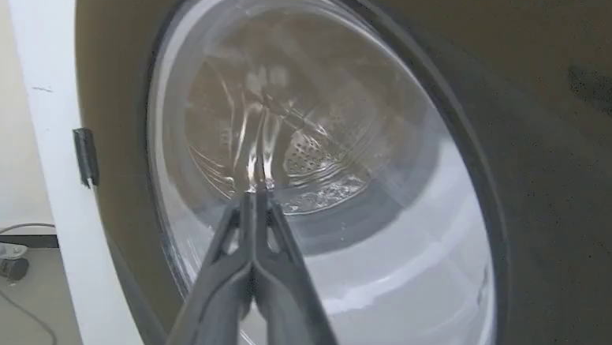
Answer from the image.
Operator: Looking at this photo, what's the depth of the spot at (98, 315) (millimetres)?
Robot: Its depth is about 490 mm.
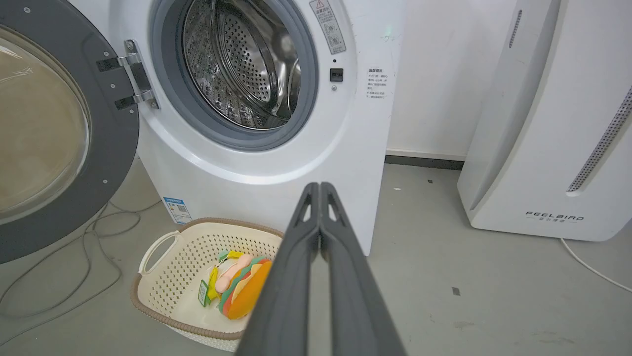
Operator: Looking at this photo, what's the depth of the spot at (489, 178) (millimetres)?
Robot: Its depth is about 656 mm.
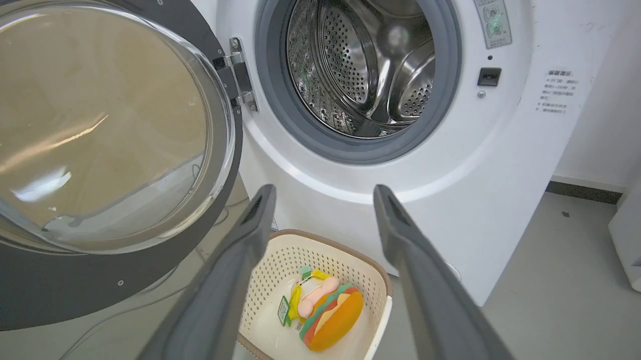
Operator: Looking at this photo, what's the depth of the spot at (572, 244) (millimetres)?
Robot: Its depth is about 617 mm.
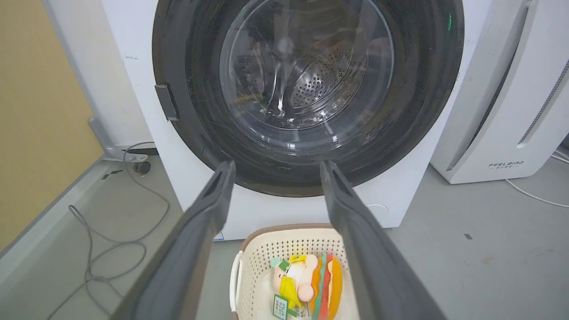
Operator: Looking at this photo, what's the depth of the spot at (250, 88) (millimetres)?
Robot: Its depth is about 421 mm.
